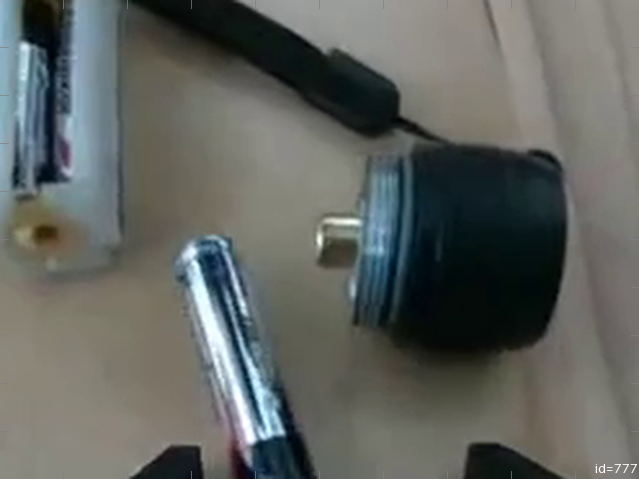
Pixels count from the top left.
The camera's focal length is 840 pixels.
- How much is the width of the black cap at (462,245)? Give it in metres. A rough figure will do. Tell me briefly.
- 0.03m wide.
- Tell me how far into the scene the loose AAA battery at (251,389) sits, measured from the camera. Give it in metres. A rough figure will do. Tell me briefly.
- Depth: 0.10m.
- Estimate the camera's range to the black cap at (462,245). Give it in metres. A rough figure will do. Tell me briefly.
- About 0.10m.
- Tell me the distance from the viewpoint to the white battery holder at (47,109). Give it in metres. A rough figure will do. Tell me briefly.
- Looks like 0.12m.
